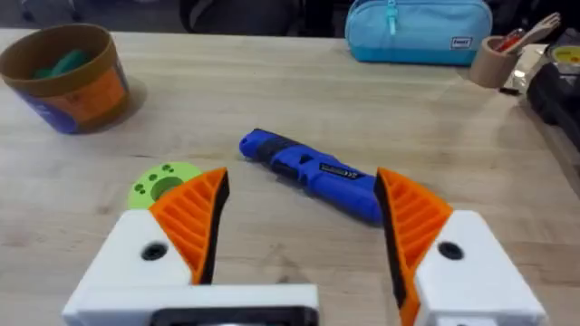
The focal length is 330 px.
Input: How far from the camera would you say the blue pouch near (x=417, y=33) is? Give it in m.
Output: 0.460 meters.
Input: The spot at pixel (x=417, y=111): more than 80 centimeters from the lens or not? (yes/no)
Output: No.
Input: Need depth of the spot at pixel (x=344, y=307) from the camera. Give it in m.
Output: 0.324 meters.
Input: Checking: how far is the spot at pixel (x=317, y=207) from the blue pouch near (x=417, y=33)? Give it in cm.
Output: 28.6 centimeters.
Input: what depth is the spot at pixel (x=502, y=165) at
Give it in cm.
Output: 44.7 centimeters.
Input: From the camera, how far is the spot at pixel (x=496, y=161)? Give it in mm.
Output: 450 millimeters.
